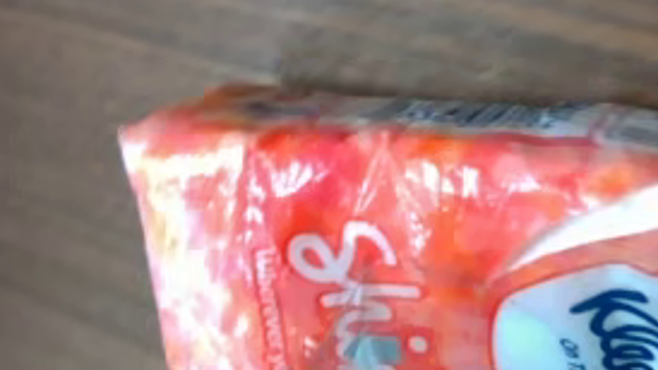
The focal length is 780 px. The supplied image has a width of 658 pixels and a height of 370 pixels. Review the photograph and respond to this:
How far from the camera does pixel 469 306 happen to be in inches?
3.43

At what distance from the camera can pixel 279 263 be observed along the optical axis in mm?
98

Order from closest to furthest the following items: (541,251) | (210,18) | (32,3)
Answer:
(541,251) < (210,18) < (32,3)

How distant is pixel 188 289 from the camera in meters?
0.108

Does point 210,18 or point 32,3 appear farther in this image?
point 32,3

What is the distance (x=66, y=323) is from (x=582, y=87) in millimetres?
130

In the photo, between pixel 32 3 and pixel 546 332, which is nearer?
pixel 546 332

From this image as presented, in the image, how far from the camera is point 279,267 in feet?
0.323

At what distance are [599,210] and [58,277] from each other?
0.130 meters

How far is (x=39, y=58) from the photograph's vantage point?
6.02 inches

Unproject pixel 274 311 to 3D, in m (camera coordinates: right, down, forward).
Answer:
(-0.007, 0.016, 0.101)

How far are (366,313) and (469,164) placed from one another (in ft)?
0.077

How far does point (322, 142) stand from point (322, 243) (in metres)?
0.012

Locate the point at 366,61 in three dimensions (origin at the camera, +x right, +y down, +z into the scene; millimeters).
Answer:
(6, -18, 112)

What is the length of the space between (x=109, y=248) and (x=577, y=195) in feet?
0.356

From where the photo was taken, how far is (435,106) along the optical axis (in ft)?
0.324

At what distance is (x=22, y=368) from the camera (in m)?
0.198

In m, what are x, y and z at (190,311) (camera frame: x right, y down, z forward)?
(-0.018, 0.017, 0.109)

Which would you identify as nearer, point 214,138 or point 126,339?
point 214,138

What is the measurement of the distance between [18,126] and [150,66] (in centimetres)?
4.2

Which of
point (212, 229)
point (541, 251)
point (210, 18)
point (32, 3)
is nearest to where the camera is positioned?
point (541, 251)

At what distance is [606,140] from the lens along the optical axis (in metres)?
0.079

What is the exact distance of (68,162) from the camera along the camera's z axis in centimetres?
15.9
